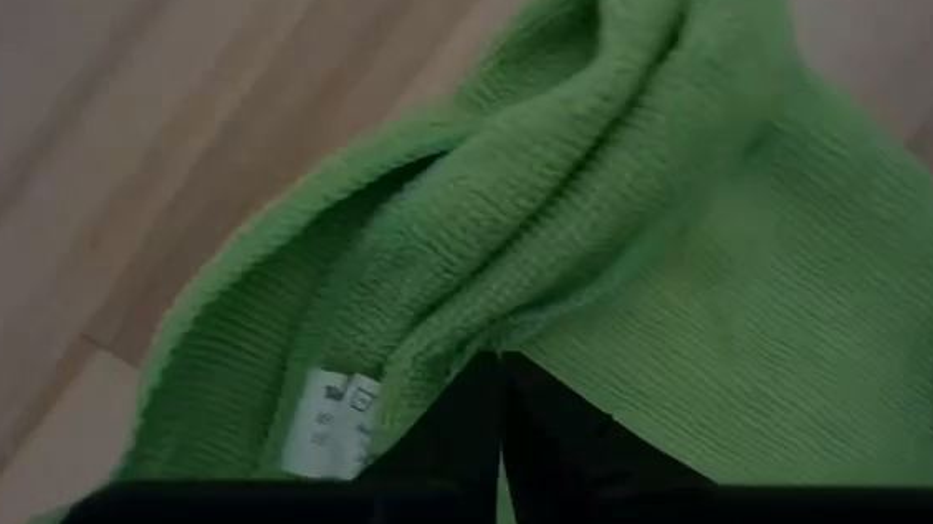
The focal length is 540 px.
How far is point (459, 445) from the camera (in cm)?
6.7
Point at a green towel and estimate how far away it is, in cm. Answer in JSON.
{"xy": [645, 219], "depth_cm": 11.0}
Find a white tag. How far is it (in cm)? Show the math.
Position in the image: (326, 445)
Opposite edges: (295, 417), (371, 434)
Apparent span = √((371 − 295)² + (434 − 417)²) = 78 px
Actual span ≈ 1.6 cm
Depth = focal length × actual span / apparent span = 540 × 1.6 / 78 = 11.1 cm
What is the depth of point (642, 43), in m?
0.10
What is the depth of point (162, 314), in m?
0.11
